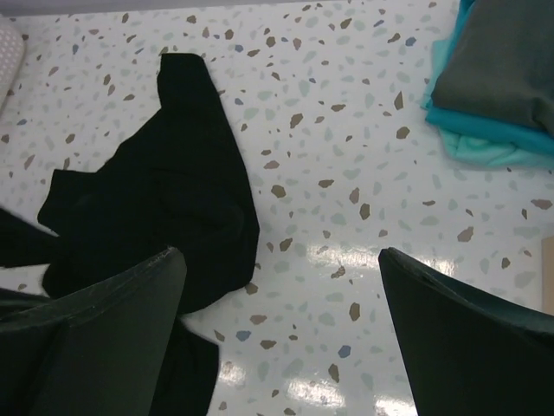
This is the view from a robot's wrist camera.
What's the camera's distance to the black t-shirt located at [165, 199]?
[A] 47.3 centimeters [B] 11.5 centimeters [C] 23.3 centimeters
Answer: A
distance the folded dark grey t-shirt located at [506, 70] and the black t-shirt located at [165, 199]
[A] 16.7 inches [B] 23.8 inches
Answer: A
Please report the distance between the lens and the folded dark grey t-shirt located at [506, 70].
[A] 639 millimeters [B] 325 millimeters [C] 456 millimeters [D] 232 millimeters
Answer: B
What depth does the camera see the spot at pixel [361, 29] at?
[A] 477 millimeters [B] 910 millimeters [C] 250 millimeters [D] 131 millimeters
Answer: A
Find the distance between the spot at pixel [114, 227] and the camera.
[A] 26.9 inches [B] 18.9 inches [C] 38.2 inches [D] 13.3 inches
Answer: B
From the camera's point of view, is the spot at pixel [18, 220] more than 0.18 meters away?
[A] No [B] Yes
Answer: B
